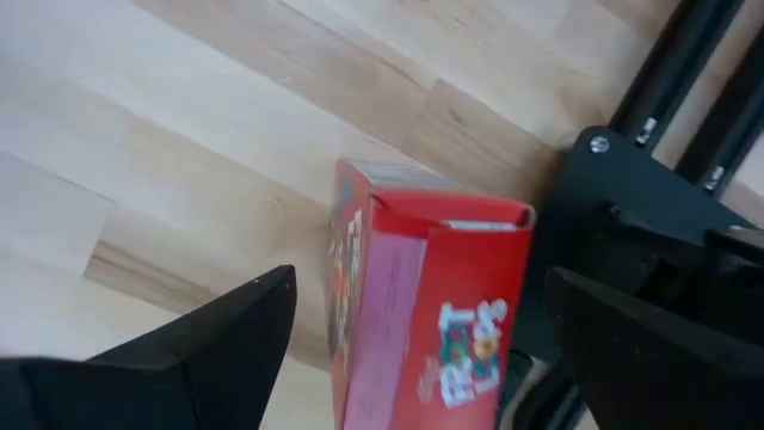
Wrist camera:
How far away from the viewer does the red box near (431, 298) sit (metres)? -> 0.088
